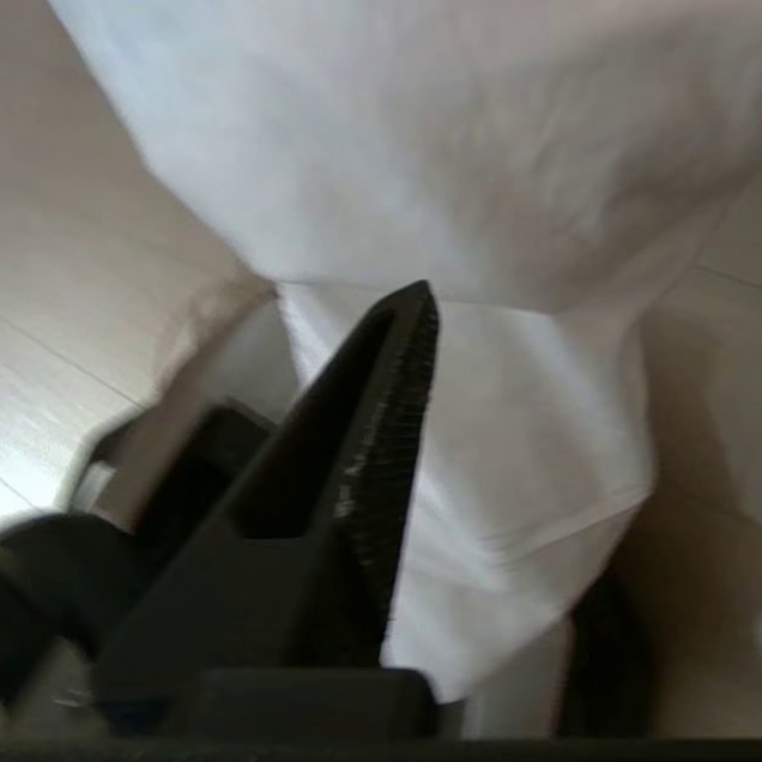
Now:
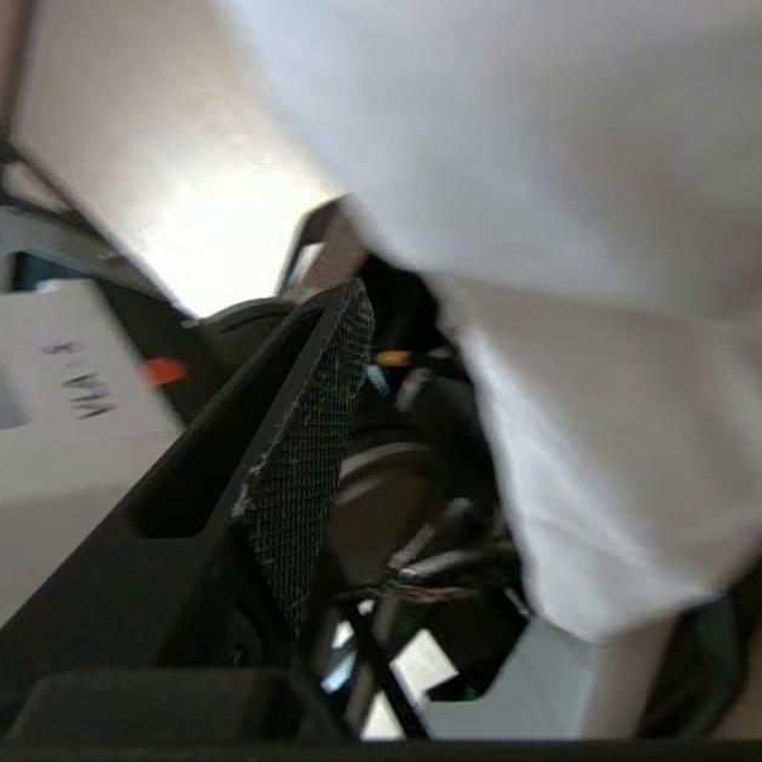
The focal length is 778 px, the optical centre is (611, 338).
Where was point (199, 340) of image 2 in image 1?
out of view
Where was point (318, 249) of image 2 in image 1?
[108, 471]
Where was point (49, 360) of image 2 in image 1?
out of view
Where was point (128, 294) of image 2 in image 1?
out of view
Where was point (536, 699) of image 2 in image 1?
out of view
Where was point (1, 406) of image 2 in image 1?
out of view
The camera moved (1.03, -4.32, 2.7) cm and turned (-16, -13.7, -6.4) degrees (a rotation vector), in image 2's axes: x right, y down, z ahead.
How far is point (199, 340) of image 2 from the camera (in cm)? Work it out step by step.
Match in image 1: out of view, so can't triangulate
Estimated depth: about 44.8 cm
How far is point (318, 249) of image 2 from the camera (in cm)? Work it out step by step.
Match in image 1: (108, 471)
Lens distortion: small
Corrected for the turn = (108, 471) rotated by (16, 13.7, 6.4) degrees = (342, 208)
Shift in y = 208 - 249 = -41 px
Pixels from centre = 208 - 338 = -130 px
Depth = (focal length * move down - pixels from centre * move ahead) / shift = (778 * (-4.32) - (-130) * 2.7) / (-41) = (-3360.96 - (-351)) / (-41) = -3009.96 / (-41) = 73.4 cm
